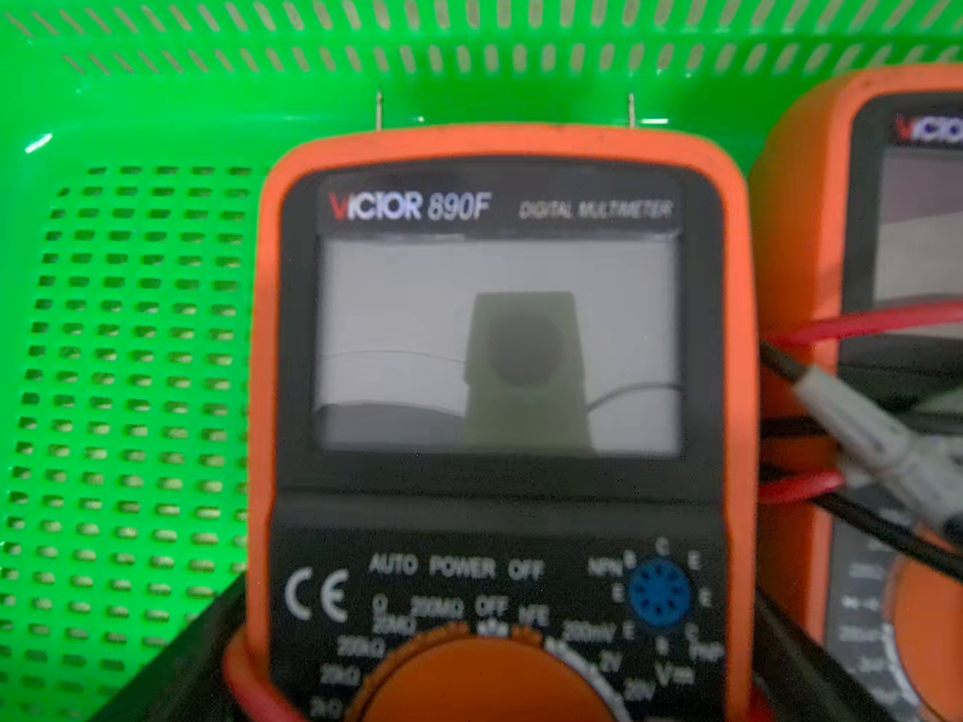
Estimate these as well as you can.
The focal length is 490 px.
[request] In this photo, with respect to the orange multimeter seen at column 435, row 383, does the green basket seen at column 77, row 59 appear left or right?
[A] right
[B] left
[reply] [B]
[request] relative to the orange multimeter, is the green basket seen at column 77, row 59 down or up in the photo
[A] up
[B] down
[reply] [A]
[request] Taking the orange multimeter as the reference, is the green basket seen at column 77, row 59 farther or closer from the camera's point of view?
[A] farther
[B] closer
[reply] [A]
